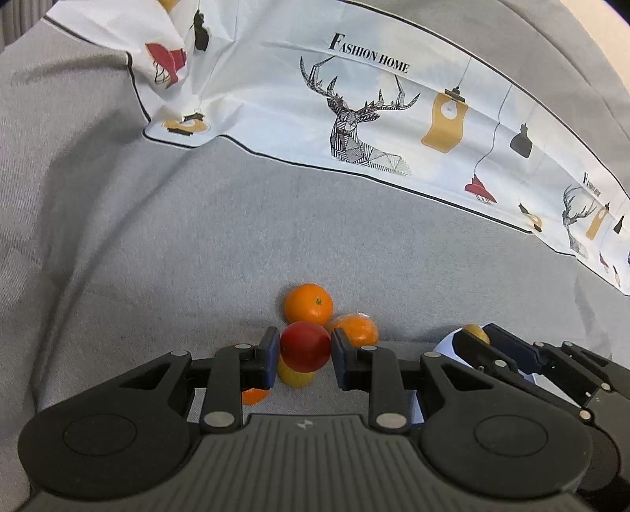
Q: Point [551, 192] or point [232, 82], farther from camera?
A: Point [551, 192]
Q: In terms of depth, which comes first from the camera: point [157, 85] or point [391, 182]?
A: Point [157, 85]
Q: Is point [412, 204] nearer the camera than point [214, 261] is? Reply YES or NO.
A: NO
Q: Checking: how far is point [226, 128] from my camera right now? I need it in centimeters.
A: 32.0 centimeters
